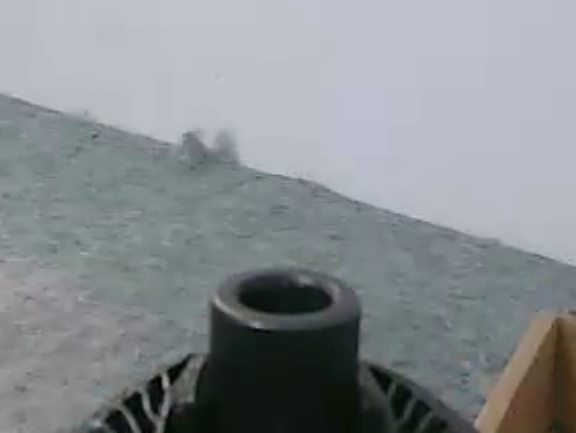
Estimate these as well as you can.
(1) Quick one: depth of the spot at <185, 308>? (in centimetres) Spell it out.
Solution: thirty-five centimetres
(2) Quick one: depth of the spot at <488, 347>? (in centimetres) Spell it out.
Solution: thirty-four centimetres
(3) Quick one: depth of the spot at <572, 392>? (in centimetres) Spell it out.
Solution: twenty-nine centimetres
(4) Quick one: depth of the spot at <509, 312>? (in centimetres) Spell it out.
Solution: thirty-seven centimetres
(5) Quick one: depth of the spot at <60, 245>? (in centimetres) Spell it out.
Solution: forty centimetres
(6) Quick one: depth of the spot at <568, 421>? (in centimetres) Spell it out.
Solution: twenty-nine centimetres
